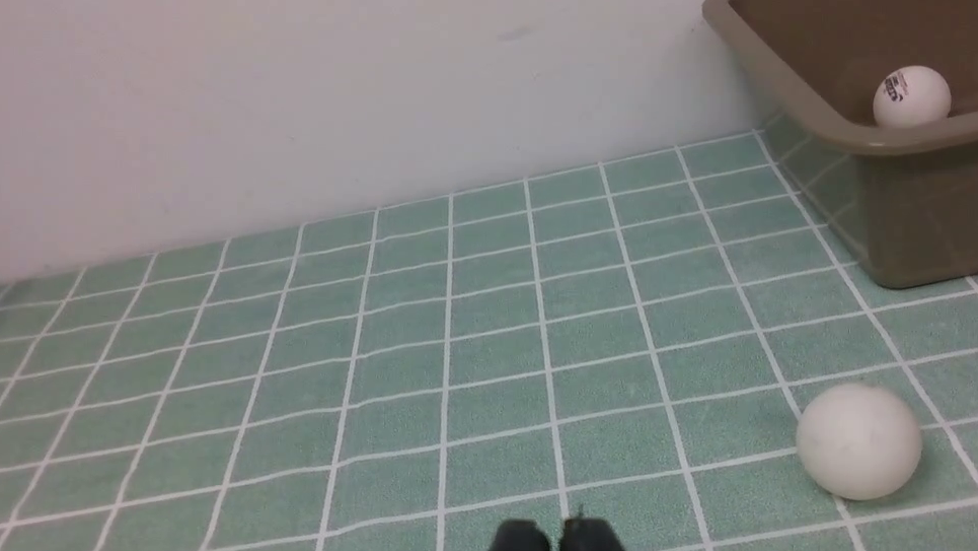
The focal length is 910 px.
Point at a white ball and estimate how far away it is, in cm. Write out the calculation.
Position in the image: (859, 429)
Endpoints: (859, 384), (859, 499)
Span in pixels = 499 − 384 = 115 px
Actual span ≈ 3.9 cm
Depth = focal length × actual span ÷ span in pixels = 910 × 3.9 ÷ 115 = 30.9 cm
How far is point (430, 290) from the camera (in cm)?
47.5
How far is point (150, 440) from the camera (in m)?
0.41
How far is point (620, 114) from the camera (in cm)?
54.2
